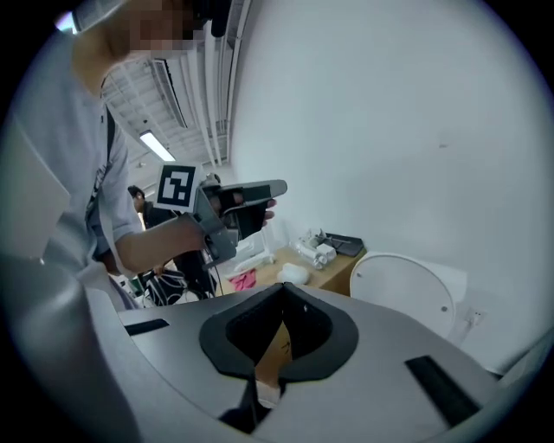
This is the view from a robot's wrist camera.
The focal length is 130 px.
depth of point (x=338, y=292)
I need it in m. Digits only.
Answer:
0.537
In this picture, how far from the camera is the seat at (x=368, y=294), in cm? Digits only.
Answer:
36.6
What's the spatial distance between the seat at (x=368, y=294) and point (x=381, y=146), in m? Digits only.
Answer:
0.519
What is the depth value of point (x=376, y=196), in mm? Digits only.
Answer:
452
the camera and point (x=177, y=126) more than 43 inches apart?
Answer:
Yes.
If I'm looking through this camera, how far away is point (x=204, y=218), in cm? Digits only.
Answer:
16.1
